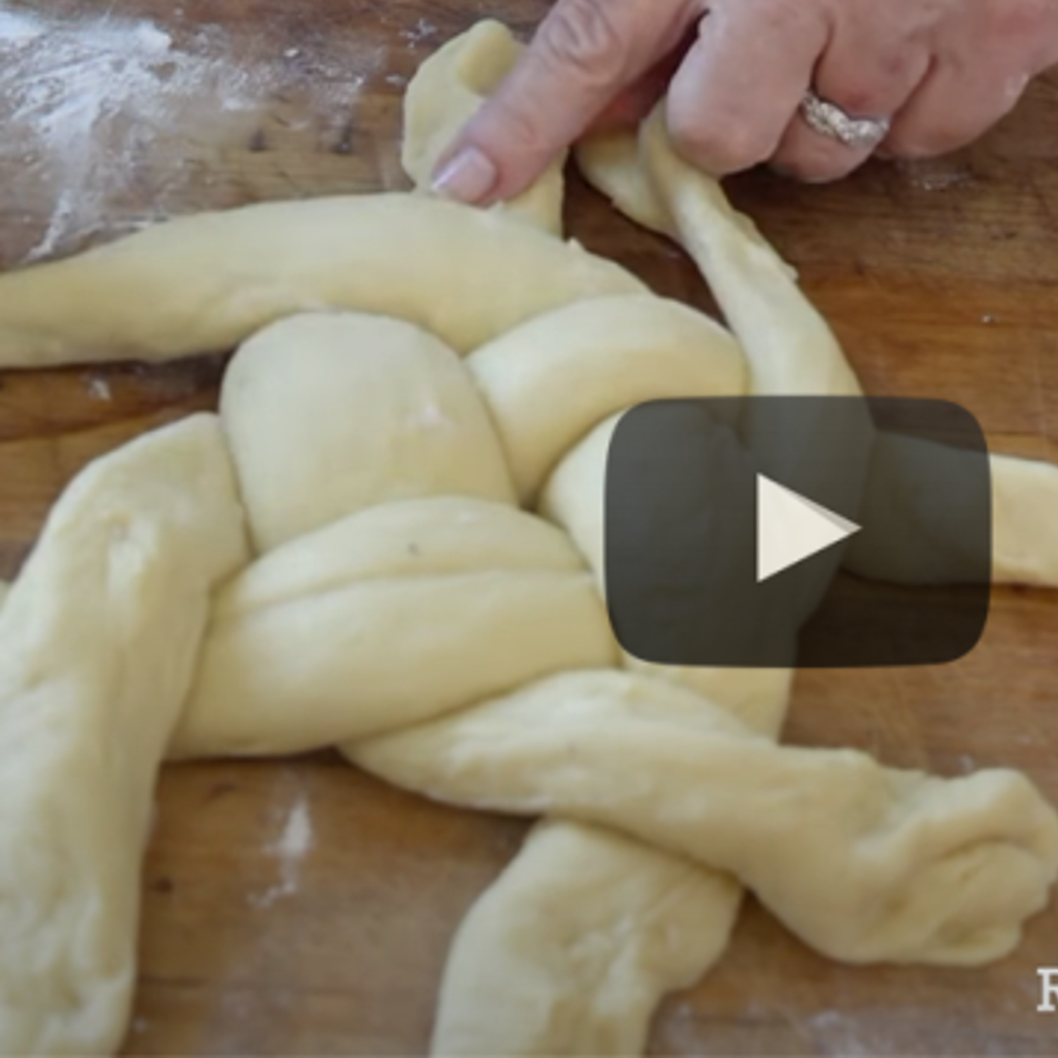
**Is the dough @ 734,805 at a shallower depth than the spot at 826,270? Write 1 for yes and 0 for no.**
1

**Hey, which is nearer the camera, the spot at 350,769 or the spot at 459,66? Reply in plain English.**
The spot at 350,769 is nearer the lens.

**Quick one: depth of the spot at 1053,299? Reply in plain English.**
I'd estimate 51.0 cm.

